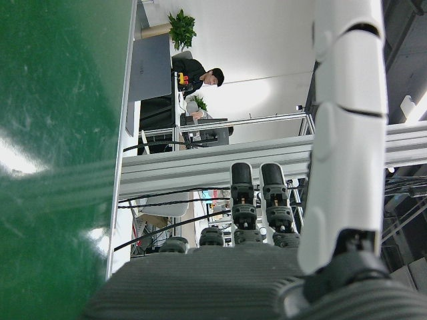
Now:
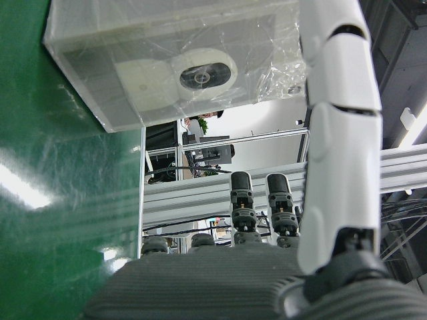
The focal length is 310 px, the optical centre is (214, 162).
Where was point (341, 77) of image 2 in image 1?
moved
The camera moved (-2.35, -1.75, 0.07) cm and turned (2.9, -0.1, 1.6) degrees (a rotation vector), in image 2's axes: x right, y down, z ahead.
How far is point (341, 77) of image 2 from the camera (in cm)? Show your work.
Match in image 1: it moved, so can't triangulate
Depth ≈ 8.2 cm
